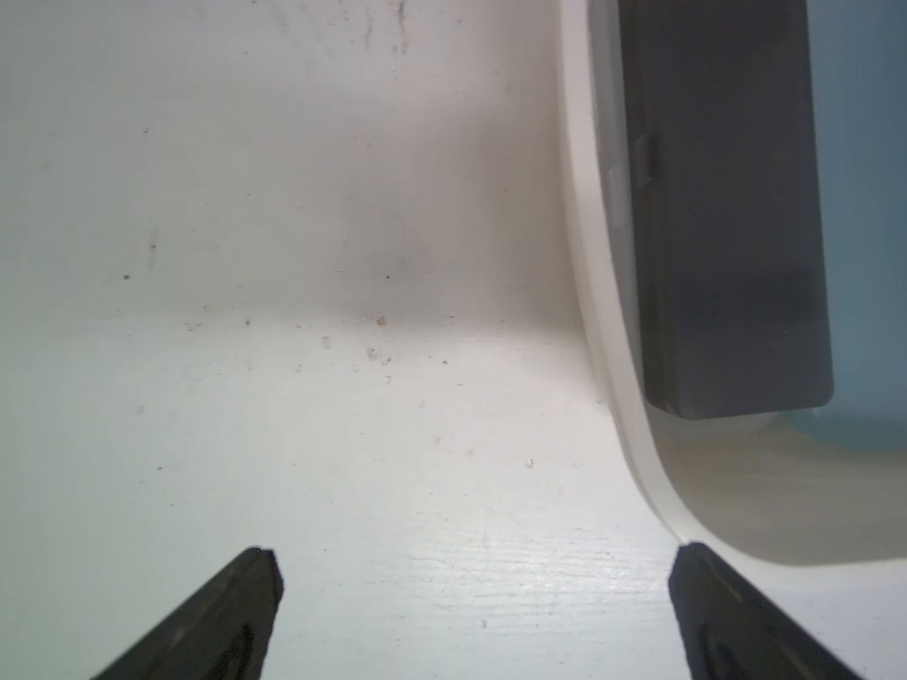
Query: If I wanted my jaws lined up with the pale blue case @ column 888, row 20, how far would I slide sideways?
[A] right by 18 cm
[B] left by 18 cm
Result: [A] right by 18 cm
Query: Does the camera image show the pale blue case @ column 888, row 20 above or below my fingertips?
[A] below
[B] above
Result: [B] above
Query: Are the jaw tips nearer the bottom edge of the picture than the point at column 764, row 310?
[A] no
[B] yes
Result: [B] yes
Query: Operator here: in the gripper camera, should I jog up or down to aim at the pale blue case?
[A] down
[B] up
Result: [B] up
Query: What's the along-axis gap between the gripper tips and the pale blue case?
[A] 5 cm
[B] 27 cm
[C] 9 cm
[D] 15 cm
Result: [D] 15 cm
